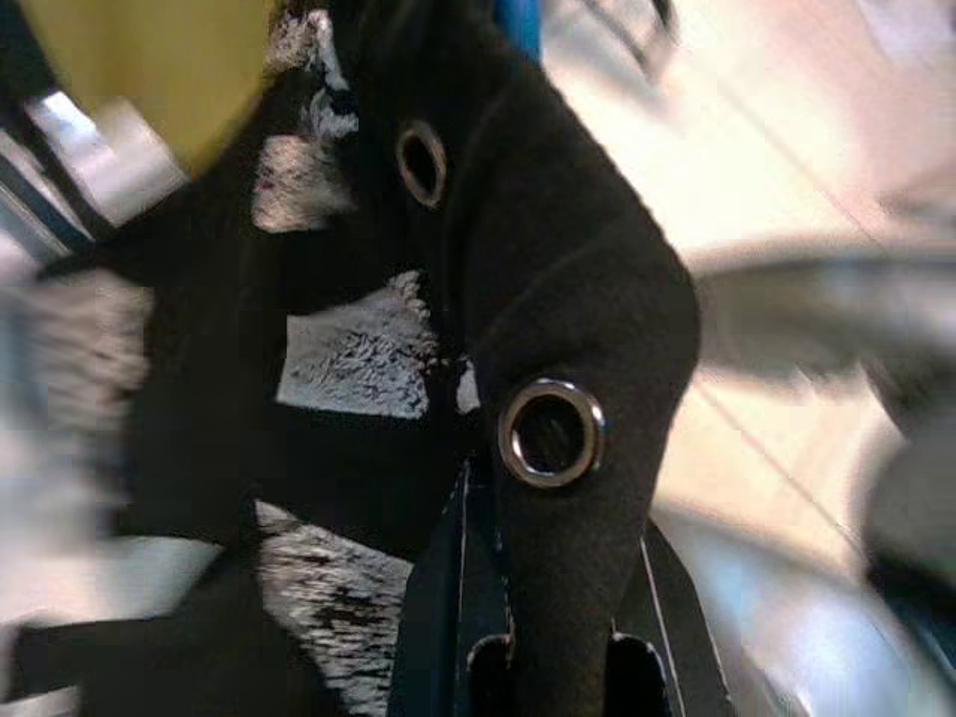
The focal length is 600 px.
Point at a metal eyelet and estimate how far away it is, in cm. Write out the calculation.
Location: (559, 402)
Edges: (503, 456), (600, 408)
Apparent size = sqrt((600 - 503)**2 + (456 - 408)**2) = 108 px
Physical size ~ 1.3 cm
Depth = focal length * physical size / apparent size = 600 * 1.3 / 108 = 7.2 cm
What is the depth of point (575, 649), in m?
0.07
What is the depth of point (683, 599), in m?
0.07
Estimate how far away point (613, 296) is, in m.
0.07
